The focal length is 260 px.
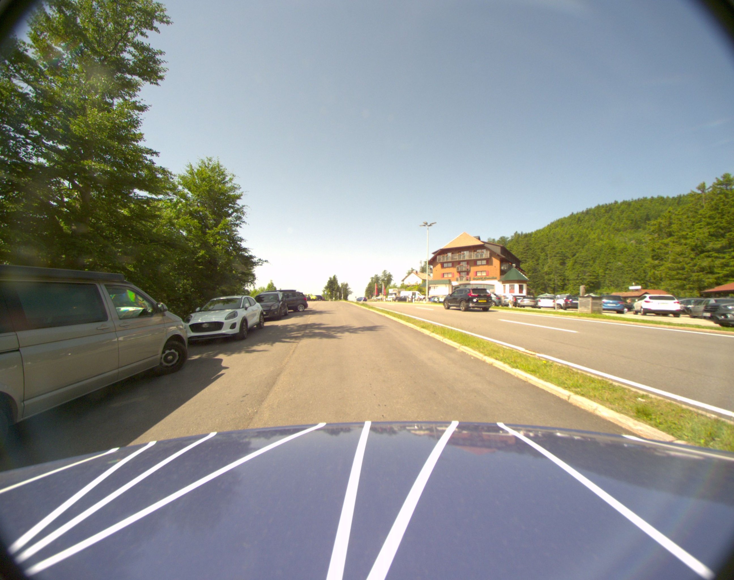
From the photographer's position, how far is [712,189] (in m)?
40.2

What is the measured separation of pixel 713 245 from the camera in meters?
38.7

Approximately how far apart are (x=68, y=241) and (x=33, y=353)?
5.45 metres

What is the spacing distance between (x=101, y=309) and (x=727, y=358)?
39.1 ft

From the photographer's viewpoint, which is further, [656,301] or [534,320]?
[656,301]

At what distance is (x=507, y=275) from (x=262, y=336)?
66.2 m

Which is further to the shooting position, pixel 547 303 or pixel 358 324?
pixel 547 303

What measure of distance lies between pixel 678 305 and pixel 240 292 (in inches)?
1783

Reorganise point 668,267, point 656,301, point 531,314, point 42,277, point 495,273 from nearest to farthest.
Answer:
point 42,277, point 531,314, point 656,301, point 668,267, point 495,273

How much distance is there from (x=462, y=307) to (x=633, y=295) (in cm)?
4914

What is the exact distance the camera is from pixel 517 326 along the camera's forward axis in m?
10.9

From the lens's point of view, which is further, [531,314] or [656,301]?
[656,301]

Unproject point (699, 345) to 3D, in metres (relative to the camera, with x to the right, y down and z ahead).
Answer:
(8.79, 1.38, 6.85)

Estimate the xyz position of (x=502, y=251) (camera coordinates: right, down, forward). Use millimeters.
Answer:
(34979, -10754, 67111)

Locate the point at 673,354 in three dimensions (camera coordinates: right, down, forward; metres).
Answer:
(7.03, 1.41, 5.94)

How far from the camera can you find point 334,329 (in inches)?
432

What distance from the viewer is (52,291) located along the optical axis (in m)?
3.25

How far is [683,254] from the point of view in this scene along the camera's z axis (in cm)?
4247

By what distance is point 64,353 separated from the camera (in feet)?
10.6

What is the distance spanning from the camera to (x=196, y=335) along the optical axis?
25.6 ft

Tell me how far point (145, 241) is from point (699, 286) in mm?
66455

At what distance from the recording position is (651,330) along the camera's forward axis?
9.11 m

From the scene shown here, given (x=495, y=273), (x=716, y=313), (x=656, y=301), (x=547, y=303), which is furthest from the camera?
(x=495, y=273)
